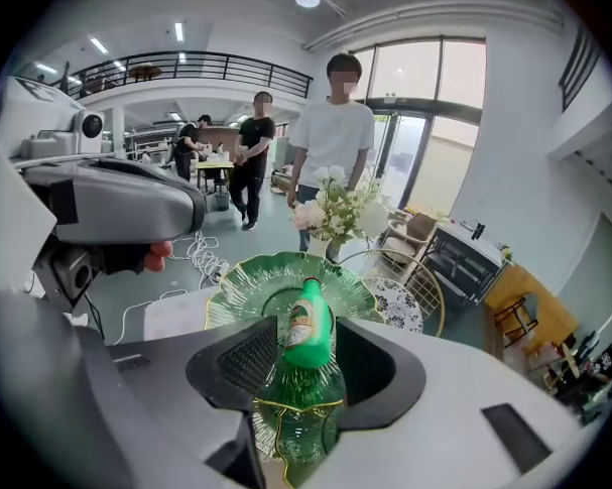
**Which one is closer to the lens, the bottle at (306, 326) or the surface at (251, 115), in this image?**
the bottle at (306, 326)

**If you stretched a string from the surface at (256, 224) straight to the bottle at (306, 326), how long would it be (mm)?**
2245mm

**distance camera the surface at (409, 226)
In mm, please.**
2010mm

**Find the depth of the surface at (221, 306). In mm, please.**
133mm

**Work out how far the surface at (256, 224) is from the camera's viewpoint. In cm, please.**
219.8cm

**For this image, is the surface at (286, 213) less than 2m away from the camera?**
no

